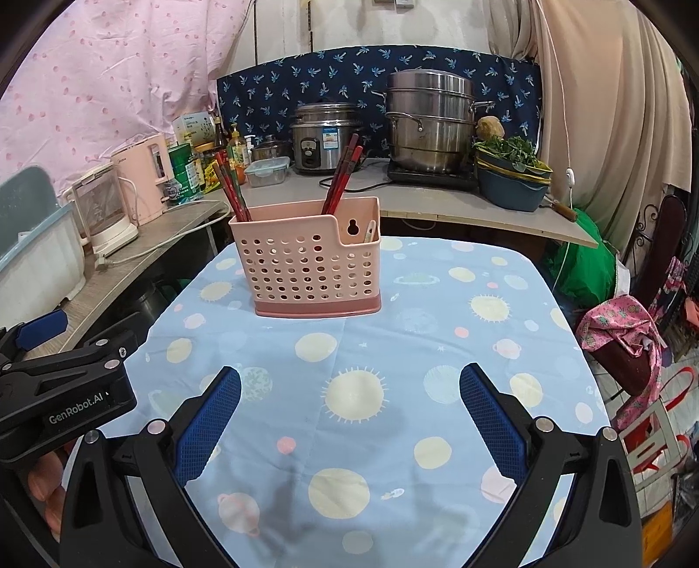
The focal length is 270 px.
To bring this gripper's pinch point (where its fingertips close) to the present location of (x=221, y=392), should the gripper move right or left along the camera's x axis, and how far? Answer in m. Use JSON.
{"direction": "left", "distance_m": 0.051}

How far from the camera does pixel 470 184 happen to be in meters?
0.711

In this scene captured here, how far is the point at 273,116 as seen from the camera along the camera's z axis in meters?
1.018

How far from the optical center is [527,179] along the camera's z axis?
54.6cm

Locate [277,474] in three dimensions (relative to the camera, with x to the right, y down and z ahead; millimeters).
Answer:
(-69, 169, 206)

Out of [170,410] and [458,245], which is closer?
[170,410]

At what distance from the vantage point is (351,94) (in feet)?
2.947

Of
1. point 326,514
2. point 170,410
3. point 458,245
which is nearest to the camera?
point 326,514

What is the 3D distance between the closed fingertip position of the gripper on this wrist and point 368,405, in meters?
0.157

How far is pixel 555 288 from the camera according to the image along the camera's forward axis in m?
0.746

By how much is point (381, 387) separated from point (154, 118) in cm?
117.0

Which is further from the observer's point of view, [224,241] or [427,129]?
[224,241]

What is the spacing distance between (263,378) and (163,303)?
0.523m

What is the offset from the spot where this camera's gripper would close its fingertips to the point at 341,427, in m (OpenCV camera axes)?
(-0.011, 0.096, 0.116)

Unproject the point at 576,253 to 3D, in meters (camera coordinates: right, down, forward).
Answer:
(0.727, -0.131, 0.641)

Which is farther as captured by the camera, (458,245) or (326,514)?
(458,245)

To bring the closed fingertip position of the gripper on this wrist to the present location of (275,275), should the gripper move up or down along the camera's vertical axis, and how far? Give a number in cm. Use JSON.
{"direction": "up", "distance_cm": 6.1}

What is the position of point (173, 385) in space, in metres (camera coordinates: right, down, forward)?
(-0.231, 0.119, 0.282)

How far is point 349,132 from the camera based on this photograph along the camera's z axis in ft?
2.638

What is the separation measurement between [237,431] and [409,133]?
2.619 feet

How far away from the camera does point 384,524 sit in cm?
16.4

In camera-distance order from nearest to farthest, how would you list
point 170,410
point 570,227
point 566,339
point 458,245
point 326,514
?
point 326,514
point 170,410
point 566,339
point 458,245
point 570,227

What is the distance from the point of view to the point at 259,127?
107.0 centimetres

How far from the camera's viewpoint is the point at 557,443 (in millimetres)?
53

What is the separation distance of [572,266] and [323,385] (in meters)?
0.866

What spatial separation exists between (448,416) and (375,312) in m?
0.177

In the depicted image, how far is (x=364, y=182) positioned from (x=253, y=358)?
659 mm
